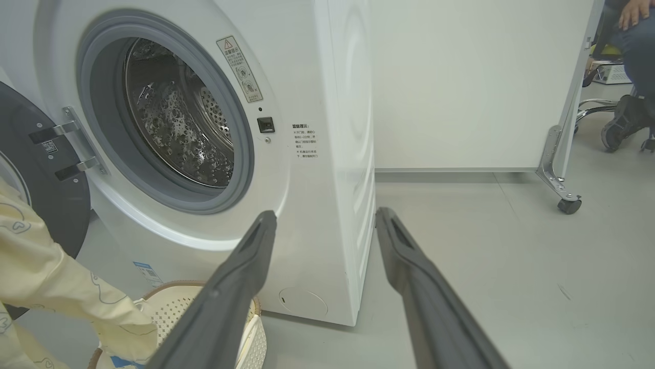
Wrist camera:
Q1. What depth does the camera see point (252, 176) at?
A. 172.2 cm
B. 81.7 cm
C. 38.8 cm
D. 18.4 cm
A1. C.

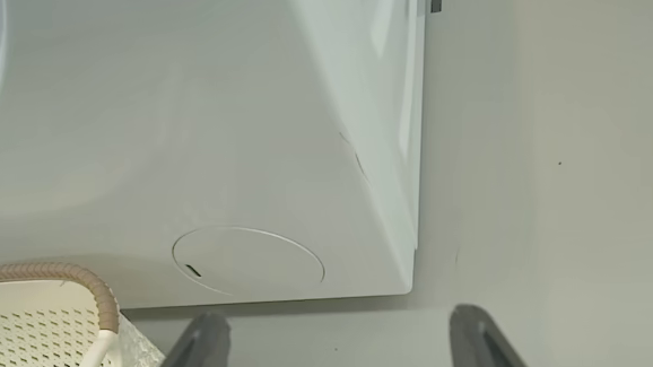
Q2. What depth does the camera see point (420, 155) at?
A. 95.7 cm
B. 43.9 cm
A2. B.

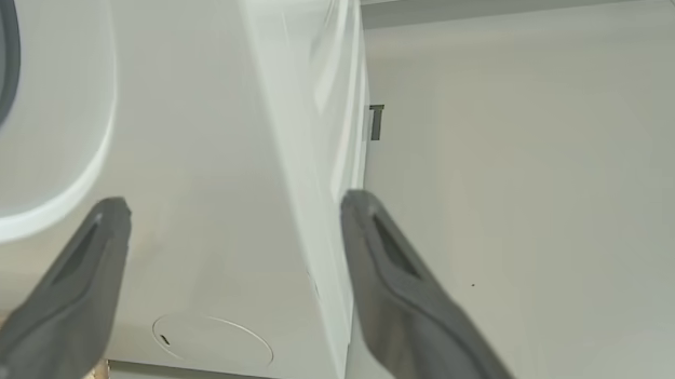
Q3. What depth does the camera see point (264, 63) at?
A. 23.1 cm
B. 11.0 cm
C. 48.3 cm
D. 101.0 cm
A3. A.

